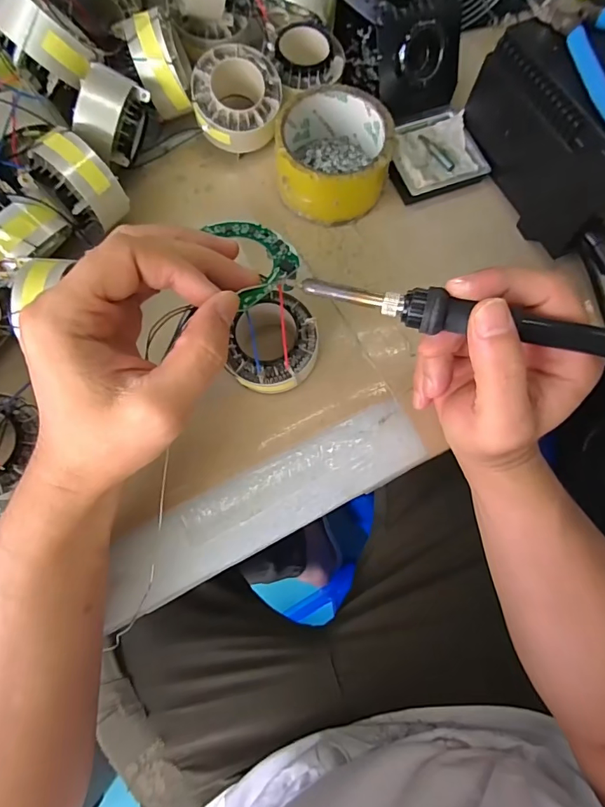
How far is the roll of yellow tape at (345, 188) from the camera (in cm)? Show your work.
Opposite edges: (334, 84), (334, 225)
Physical span ~ 10.8 cm
Span in the image = 225 - 84 = 141 px
Focal length ~ 440 px
Depth = focal length * physical span / span in the image = 440 * 10.8 / 141 = 33.7 cm
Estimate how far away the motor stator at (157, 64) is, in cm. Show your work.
Opposite edges: (140, 12), (184, 115)
Physical span ~ 8.6 cm
Span in the image = sqrt((184 - 140)**2 + (115 - 12)**2) = 112 px
Depth = focal length * physical span / span in the image = 440 * 8.6 / 112 = 33.8 cm
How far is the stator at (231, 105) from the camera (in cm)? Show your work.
Opposite edges: (236, 43), (236, 154)
Physical span ~ 8.5 cm
Span in the image = 154 - 43 = 111 px
Depth = focal length * physical span / span in the image = 440 * 8.5 / 111 = 33.7 cm
